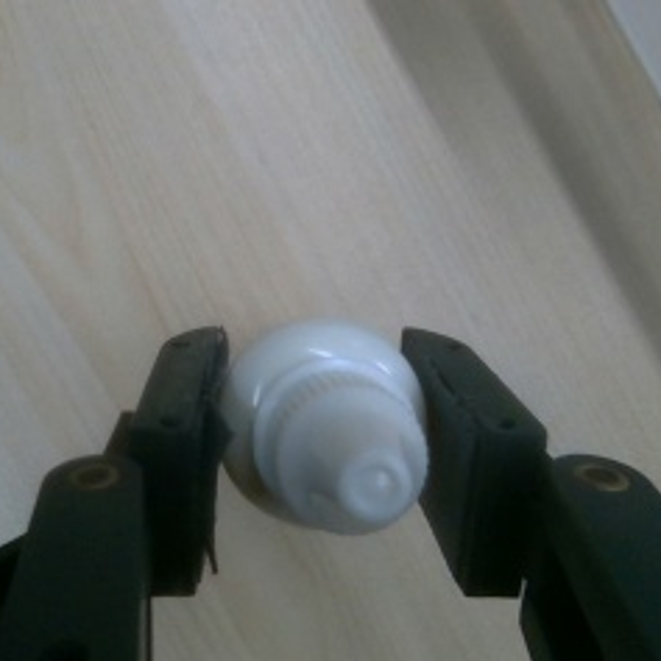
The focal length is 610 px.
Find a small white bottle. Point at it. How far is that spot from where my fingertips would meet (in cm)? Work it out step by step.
Where the fingertips would meet: at (300, 369), depth ≈ 11.2 cm
Small white bottle: at (322, 397), depth ≈ 7.7 cm
Forward = object depth − fingertip depth = 7.7 − 11.2 = -3.5 cm
Right of the fingertips ≈ 0.0 cm
Down from the fingertips ≈ 0.1 cm
Straight-line distance = √(forward² + right² + down²) = √((-3.5)² + 0.0² + 0.1²) = 3.5 cm
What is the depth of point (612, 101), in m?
0.160
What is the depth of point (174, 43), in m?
0.152
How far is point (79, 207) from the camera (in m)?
0.150
